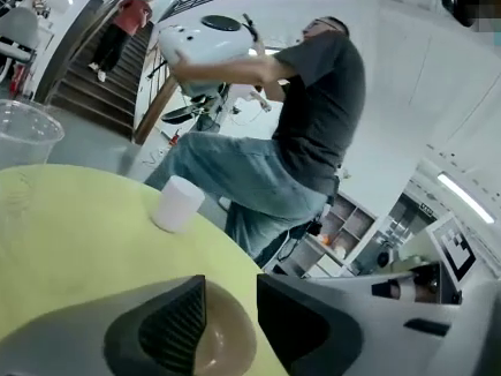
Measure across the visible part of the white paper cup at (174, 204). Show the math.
Physical span: about 7.5 cm
Opposite edges: (159, 196), (193, 215)
Span in the image = sqrt((193 - 159)^2 + (215 - 196)^2) = 39 px
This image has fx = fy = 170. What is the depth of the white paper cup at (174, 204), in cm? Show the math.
Depth = focal length * physical span / span in the image = 170 * 7.5 / 39 = 32.7 cm
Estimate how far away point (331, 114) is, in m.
0.45
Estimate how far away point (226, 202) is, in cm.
216.3
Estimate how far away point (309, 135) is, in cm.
47.9
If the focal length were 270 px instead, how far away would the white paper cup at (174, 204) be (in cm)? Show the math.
Depth = focal length * physical span / span in the image = 270 * 7.5 / 39 = 51.9 cm
